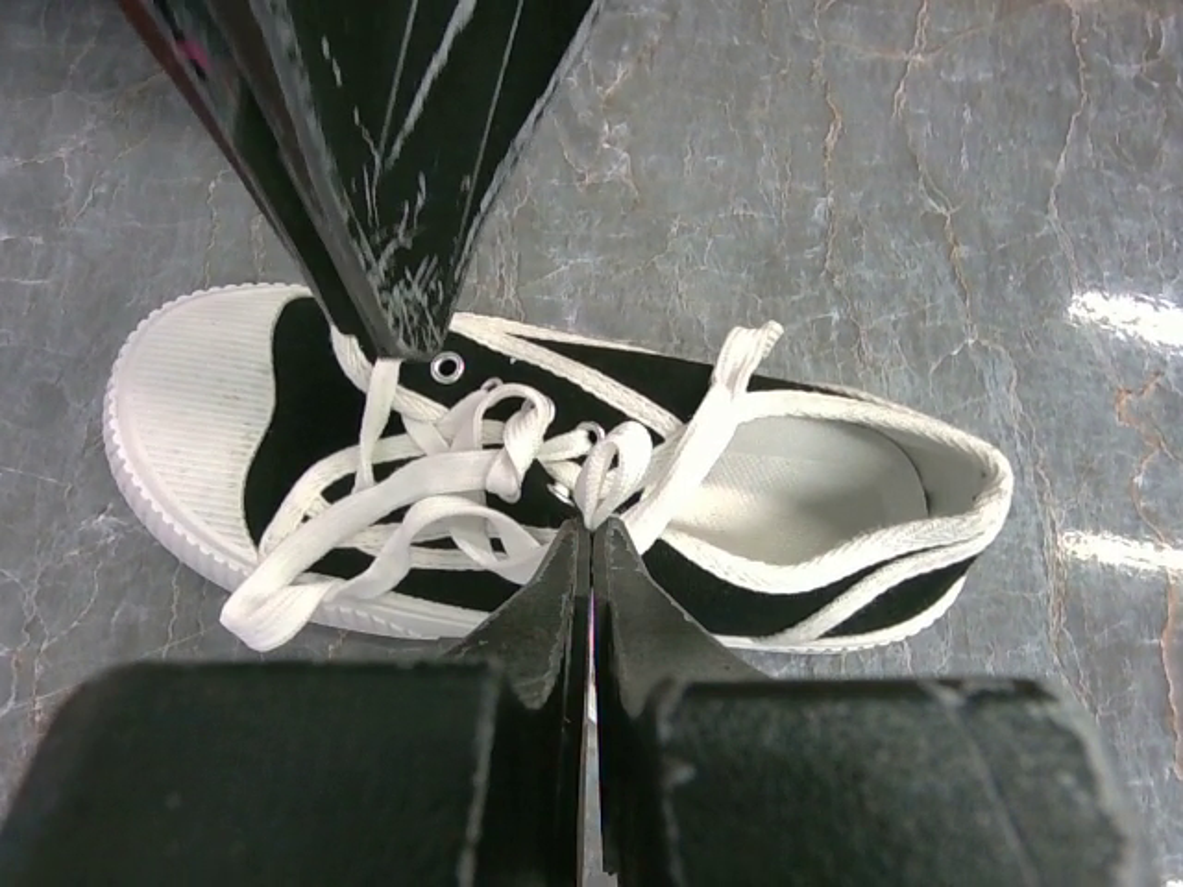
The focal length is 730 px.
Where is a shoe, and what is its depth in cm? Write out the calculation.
Position in the image: (383, 498)
Edge pixels: (111, 465), (1009, 471)
Size in the image = sqrt((1009 - 111)^2 + (471 - 465)^2) = 898 px
Physical size ≈ 22.3 cm
Distance = focal length * physical size / size in the image = 730 * 22.3 / 898 = 18.1 cm
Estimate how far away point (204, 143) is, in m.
0.253
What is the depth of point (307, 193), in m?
0.115
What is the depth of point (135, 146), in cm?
25.0
